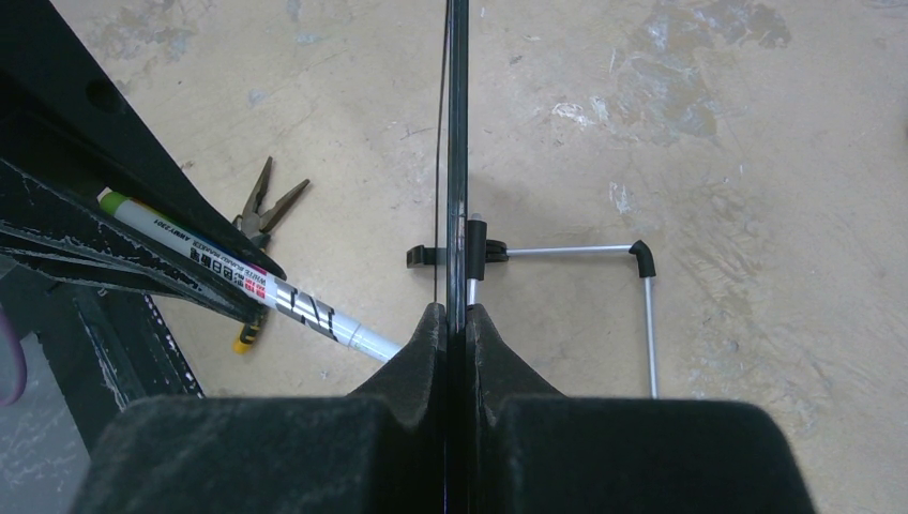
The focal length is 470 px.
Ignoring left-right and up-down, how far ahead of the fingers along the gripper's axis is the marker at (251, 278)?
around 0.9 inches
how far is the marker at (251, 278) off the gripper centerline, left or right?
2.8 inches left
